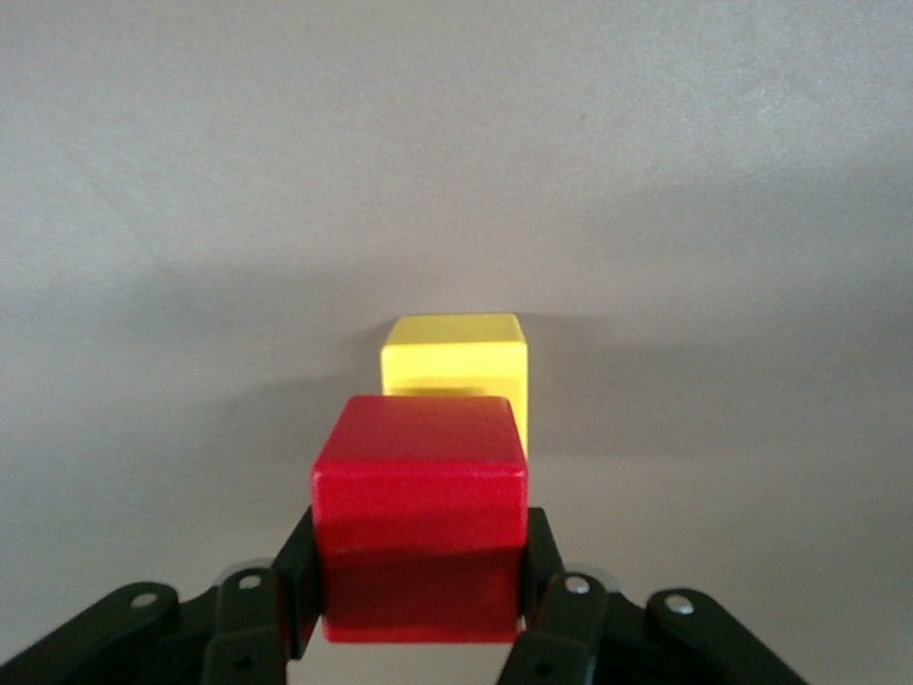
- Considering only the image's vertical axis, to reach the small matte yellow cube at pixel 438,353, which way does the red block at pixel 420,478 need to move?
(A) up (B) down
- A
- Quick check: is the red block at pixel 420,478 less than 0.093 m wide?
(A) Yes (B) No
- A
